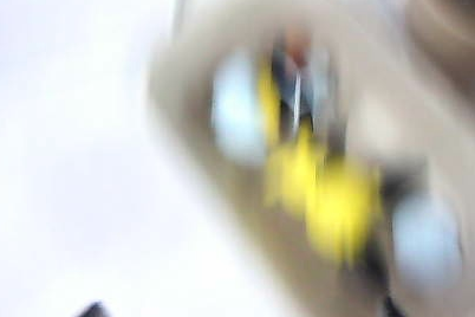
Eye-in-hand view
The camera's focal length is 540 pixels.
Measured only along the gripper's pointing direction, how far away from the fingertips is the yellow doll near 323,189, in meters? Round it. 0.12 m
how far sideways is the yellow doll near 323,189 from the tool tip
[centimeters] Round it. 2 cm to the right
